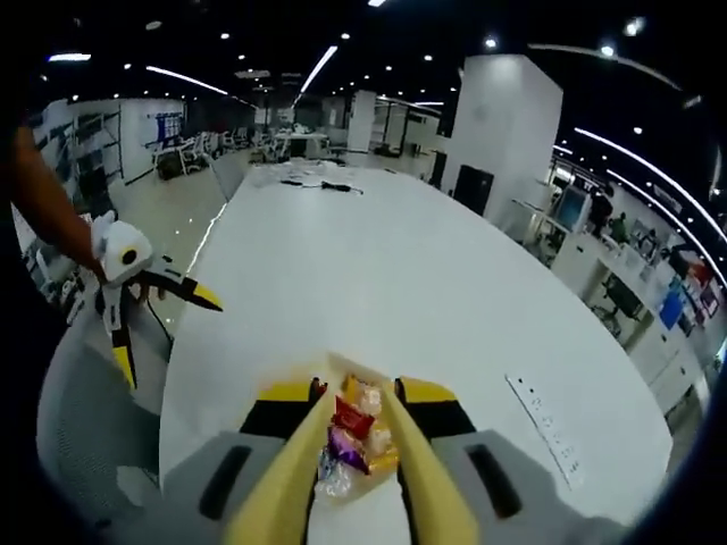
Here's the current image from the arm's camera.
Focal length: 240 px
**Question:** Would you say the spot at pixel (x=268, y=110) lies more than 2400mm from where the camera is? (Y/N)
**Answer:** Y

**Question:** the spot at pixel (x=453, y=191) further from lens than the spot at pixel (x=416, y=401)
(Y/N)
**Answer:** Y

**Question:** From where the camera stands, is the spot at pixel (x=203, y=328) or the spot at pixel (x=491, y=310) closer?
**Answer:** spot at pixel (x=203, y=328)

